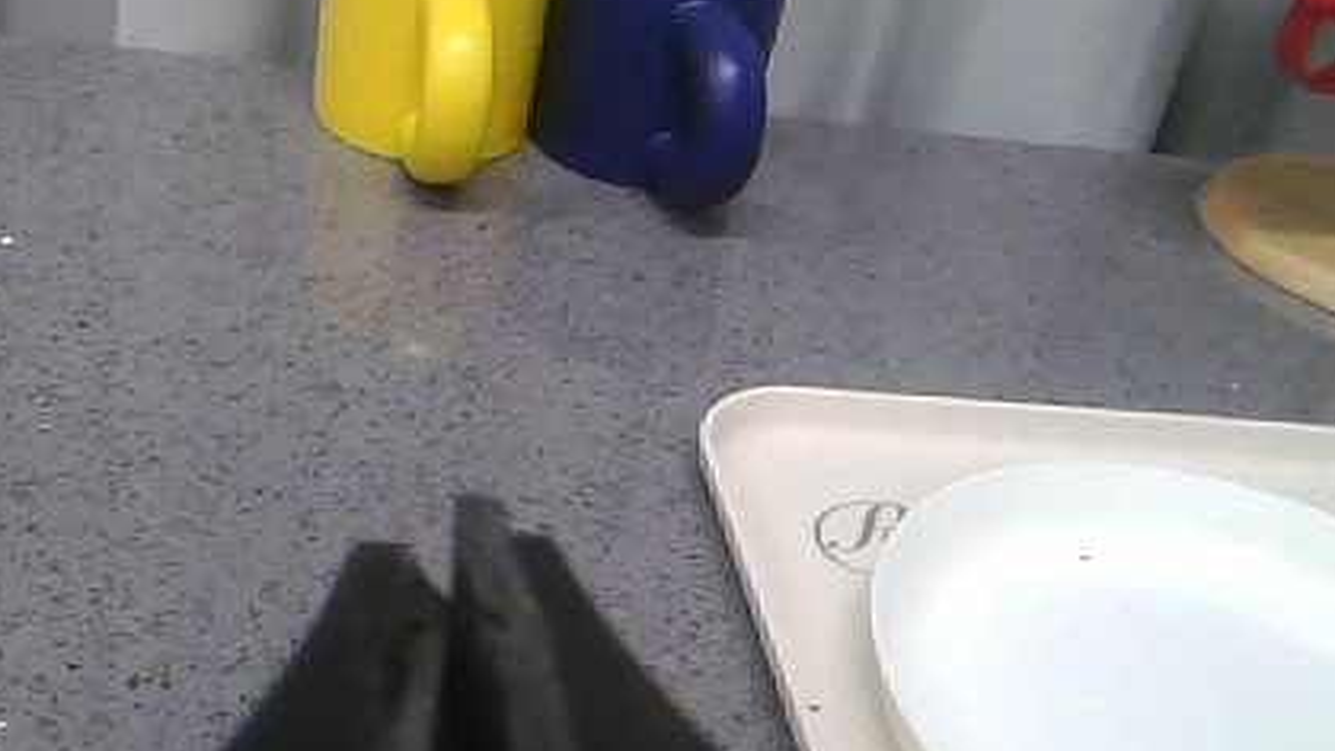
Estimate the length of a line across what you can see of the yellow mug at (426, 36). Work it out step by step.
Physical size: about 8.4 cm
Endpoints: (321, 18), (538, 56)
Size in pixels = sqrt((538 - 321)^2 + (56 - 18)^2) = 220 px
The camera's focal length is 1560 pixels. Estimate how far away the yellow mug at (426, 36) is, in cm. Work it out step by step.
Depth = focal length * physical size / size in pixels = 1560 * 8.4 / 220 = 59.6 cm
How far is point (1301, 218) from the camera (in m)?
0.628
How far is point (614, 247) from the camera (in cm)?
55.6
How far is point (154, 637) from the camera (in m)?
0.356
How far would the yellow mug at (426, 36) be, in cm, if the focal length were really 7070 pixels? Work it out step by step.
Depth = focal length * physical size / size in pixels = 7070 * 8.4 / 220 = 269.9 cm
